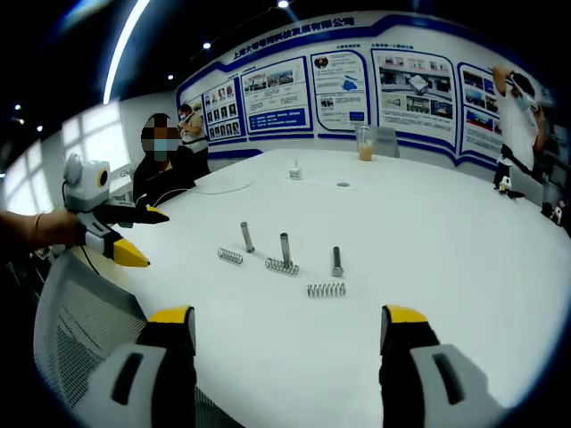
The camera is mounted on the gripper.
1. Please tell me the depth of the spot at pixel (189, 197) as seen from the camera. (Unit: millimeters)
Somewhere near 637 millimeters.
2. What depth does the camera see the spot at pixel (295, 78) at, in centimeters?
Roughly 196.4 centimeters.
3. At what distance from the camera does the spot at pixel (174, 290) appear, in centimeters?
The spot at pixel (174, 290) sits about 25.5 centimeters away.
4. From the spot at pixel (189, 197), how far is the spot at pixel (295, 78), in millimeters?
Approximately 2273 millimeters.
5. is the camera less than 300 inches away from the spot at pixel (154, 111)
Yes
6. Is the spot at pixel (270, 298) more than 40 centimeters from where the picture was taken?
No
